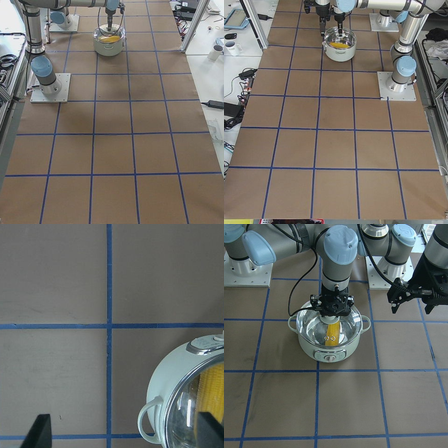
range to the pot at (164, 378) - 16.4 in
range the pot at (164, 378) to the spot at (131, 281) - 7.7 in
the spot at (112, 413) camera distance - 20.1 in
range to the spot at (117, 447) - 20.6 in
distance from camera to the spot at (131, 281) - 18.7 in
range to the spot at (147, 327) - 19.2 in
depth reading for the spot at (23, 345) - 18.9 in
